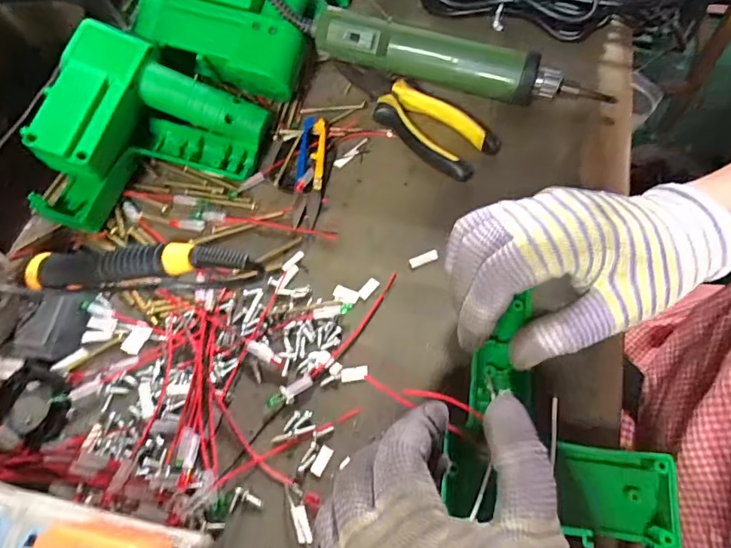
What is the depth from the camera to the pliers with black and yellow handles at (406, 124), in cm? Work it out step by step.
Opposite edges: (337, 70), (471, 164)
Actual size across the line of sight ≈ 13.7 cm
Size in the image = √((471 - 337)² + (164 - 70)²) = 164 px
Focal length ≈ 480 px
Depth = focal length × actual size / size in the image = 480 × 13.7 / 164 = 40.1 cm
